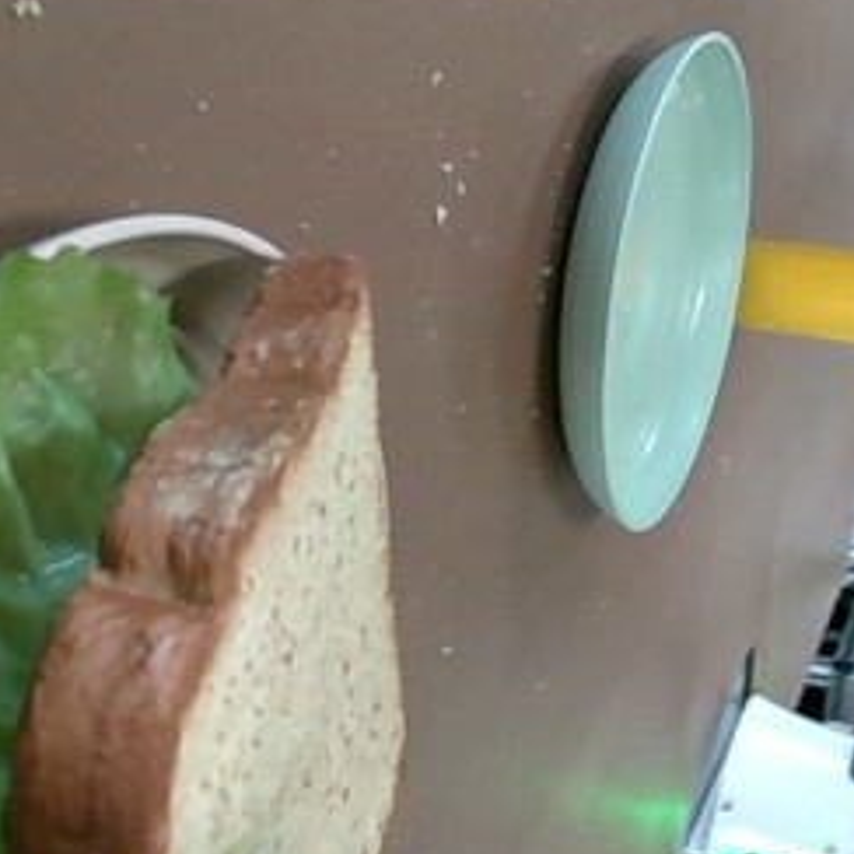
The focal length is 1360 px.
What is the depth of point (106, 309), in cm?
19.7
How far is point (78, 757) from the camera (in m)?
0.13
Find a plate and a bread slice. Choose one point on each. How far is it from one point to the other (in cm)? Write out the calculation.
Plate: at (659, 243), depth ≈ 56.4 cm
Bread slice: at (215, 722), depth ≈ 14.2 cm
Offset across the image ≈ 16.4 cm
Depth offset = 56.4 − 14.2 = 42.2 cm
Distance = √(offset across the image² + depth offset²) = √(16.4² + 42.2²) = 45.3 cm
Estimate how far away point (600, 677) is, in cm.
65.1
